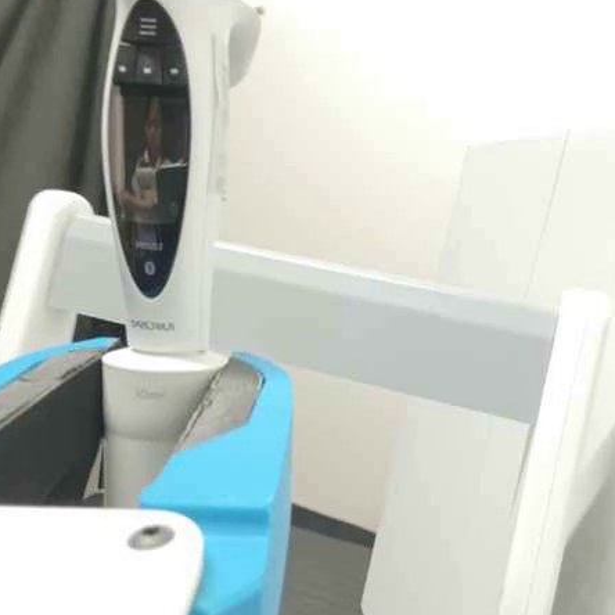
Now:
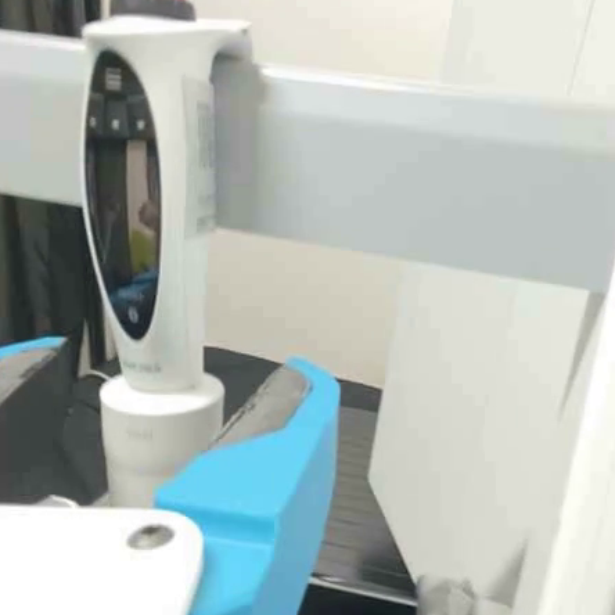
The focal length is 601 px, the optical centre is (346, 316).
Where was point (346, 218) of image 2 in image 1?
[365, 361]
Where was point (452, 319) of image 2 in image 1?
[442, 455]
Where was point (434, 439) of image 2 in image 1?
[421, 564]
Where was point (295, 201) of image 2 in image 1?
[332, 348]
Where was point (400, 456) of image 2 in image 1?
[391, 583]
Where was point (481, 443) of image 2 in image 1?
[460, 564]
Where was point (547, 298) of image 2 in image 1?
[513, 439]
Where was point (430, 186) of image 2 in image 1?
[421, 346]
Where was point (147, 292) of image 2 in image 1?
moved
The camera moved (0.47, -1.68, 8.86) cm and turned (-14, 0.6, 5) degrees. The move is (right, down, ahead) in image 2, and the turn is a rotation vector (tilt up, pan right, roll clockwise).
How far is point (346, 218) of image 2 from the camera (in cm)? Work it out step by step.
Match in image 1: (365, 361)
Lens distortion: small
Corrected for the turn = (365, 361) rotated by (14, -0.6, -5) degrees = (356, 212)
Disparity in x = 356 − 346 = 10 px
Pixels from centre = 356 − 346 = 10 px
Depth = (focal length × move right − pixels from centre × move ahead) ÷ disparity = (601 × 0.47 − 10 × 8.86) ÷ 10 = (282.47 − 88.6) ÷ 10 = 193.87 ÷ 10 = 19.4 cm
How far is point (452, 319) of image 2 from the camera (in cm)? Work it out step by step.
Match in image 1: (442, 455)
Lens distortion: small
Corrected for the turn = (442, 455) rotated by (14, -0.6, -5) degrees = (438, 297)
Disparity in y = 297 − 319 = -22 px
Pixels from centre = 297 − 316 = -19 px
Depth = (focal length × move down − pixels from centre × move ahead) ÷ disparity = (601 × (-1.68) − (-19) × 8.86) ÷ (-22) = (-1009.68 − (-168.34)) ÷ (-22) = -841.34 ÷ (-22) = 38.2 cm
